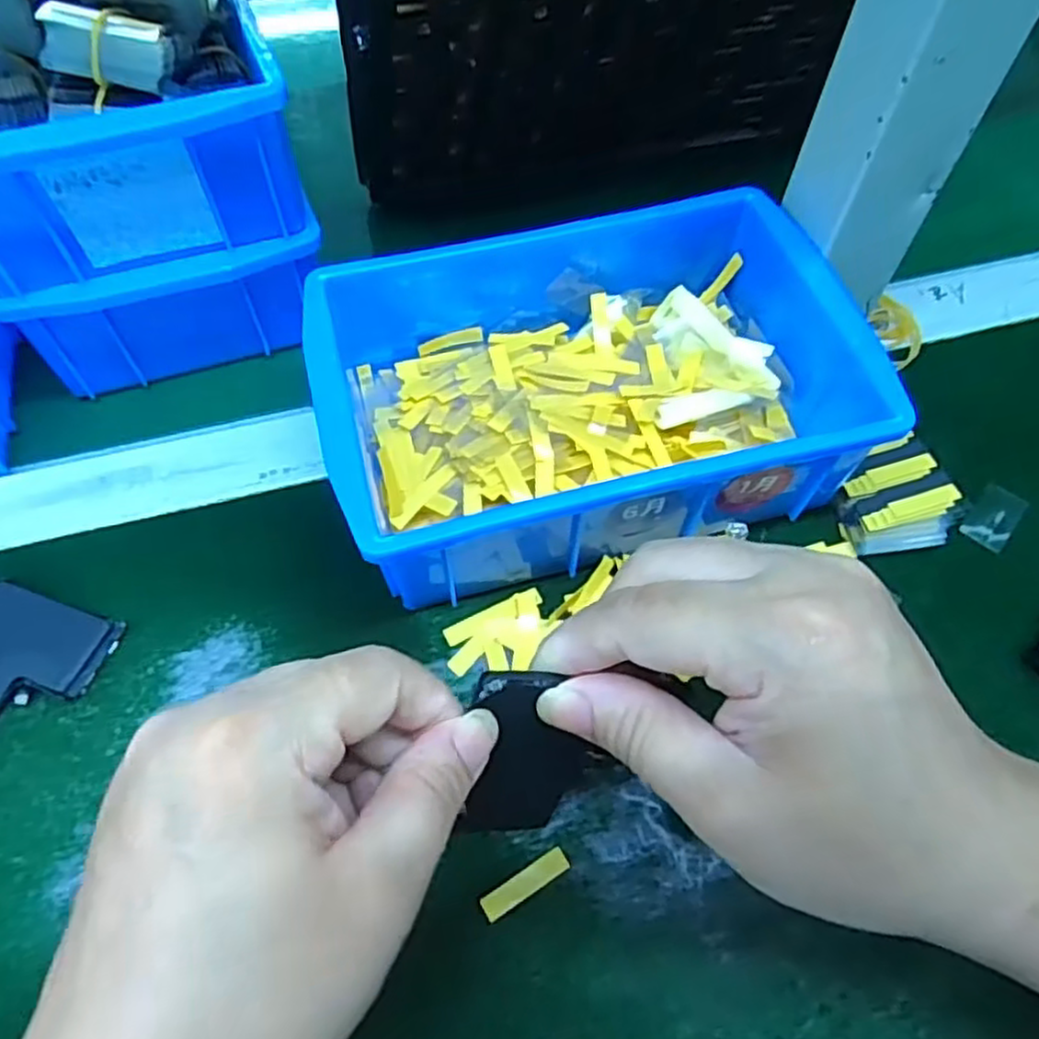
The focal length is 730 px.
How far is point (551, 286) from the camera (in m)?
0.266
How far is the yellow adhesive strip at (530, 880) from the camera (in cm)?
23.1
